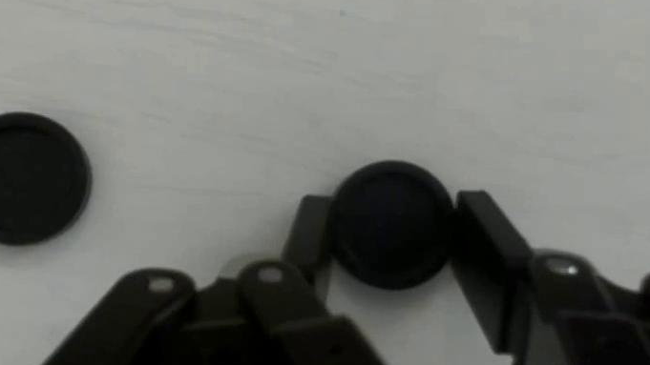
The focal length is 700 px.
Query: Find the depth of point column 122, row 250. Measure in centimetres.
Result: around 16.4 centimetres
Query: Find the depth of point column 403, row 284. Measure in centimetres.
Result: around 16.7 centimetres
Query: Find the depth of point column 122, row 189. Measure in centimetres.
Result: around 16.4 centimetres
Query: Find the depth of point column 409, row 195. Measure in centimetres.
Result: around 17.0 centimetres
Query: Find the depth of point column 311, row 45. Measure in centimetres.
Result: around 17.4 centimetres
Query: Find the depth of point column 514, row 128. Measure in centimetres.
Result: around 17.9 centimetres
